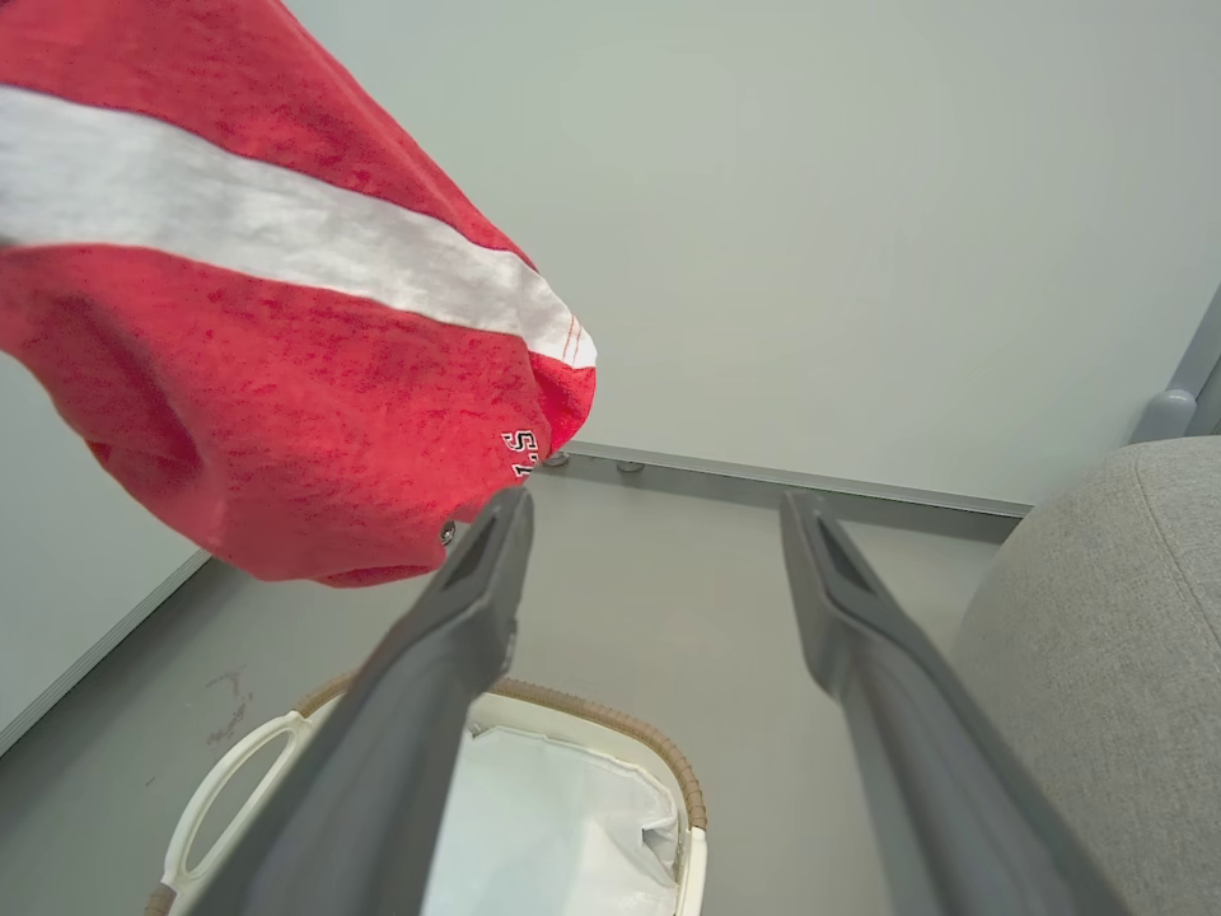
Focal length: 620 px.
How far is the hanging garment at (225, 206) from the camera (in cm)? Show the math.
True size ≈ 10.8 cm
Edges: (42, 385), (356, 81)
Apparent size = √((356 − 42)² + (385 − 81)²) = 437 px
Depth = focal length × true size / apparent size = 620 × 10.8 / 437 = 15.3 cm
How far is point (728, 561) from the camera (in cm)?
71.5
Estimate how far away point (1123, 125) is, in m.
0.455
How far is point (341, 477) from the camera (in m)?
0.165
